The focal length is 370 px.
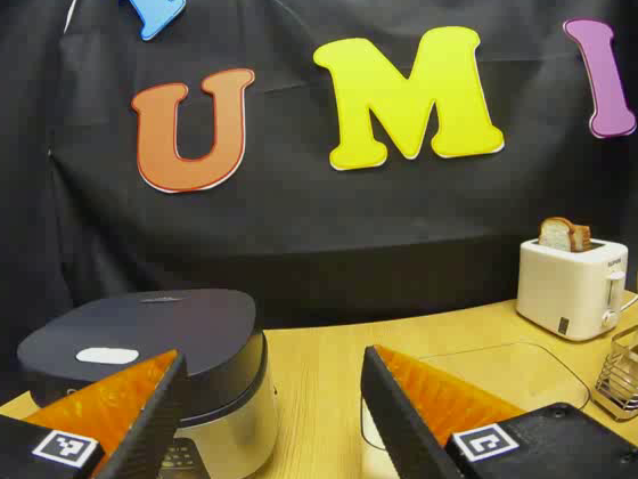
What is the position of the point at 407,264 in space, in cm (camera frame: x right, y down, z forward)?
(16.6, 5.4, 66.4)

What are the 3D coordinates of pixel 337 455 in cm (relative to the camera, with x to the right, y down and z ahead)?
(2.5, 24.6, 30.2)

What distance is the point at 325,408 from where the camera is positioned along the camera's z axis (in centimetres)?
39.9

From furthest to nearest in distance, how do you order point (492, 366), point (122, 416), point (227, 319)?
point (492, 366) → point (227, 319) → point (122, 416)

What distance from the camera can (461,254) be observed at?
2.124ft

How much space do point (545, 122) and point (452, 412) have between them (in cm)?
65.9

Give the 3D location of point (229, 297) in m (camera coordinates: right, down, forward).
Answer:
(-0.093, 0.071, 0.372)

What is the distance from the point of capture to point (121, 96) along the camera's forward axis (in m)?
0.724

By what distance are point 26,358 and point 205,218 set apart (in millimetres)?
531

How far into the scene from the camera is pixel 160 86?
70.7 cm

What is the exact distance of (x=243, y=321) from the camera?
0.297 meters

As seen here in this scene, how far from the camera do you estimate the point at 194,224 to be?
0.696 metres

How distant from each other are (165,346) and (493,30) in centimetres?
76.0

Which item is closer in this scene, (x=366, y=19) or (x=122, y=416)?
(x=122, y=416)

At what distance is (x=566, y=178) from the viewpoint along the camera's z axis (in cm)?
56.4

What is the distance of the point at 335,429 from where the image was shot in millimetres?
351

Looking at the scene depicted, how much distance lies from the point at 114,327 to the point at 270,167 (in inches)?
18.85

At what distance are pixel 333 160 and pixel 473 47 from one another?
372mm

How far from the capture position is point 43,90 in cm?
68.3

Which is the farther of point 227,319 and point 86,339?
point 227,319

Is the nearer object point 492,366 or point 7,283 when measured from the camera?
point 492,366

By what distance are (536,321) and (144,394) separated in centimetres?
61.5

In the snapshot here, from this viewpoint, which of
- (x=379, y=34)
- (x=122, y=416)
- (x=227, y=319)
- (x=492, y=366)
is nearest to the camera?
(x=122, y=416)
